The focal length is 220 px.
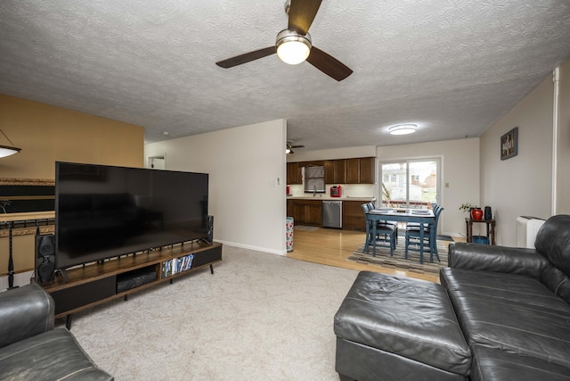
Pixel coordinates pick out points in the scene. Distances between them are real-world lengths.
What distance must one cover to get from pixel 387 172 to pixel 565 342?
19.6 ft

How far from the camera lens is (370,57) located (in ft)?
6.86

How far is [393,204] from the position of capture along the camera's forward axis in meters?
6.59

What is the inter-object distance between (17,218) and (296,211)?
5879 millimetres

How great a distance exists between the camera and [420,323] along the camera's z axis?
47.7 inches

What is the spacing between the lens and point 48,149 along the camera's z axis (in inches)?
133

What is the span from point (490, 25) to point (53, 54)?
12.0 ft

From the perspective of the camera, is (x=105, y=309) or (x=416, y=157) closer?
(x=105, y=309)

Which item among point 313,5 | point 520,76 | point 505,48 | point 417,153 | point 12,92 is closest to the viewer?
point 313,5

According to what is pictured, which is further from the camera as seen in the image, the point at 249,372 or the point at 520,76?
the point at 520,76

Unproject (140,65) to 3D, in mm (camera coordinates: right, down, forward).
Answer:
(-1455, -1253, 2260)

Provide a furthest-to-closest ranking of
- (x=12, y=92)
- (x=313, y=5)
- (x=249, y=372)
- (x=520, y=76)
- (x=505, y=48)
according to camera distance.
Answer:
(x=12, y=92)
(x=520, y=76)
(x=505, y=48)
(x=249, y=372)
(x=313, y=5)

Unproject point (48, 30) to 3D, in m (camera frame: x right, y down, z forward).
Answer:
(-1.83, -1.23, 1.74)

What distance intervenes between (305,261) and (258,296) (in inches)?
53.1

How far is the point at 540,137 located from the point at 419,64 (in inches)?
70.8

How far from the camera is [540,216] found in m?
2.60

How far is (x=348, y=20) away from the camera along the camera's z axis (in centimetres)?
162

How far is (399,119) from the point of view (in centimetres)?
400

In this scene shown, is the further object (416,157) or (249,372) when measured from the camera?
(416,157)

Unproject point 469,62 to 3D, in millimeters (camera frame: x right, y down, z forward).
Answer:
(1769, -1228, 2152)

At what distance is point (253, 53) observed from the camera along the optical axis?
5.40 ft

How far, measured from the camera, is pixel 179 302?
234 cm

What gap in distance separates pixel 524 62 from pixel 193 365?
382cm
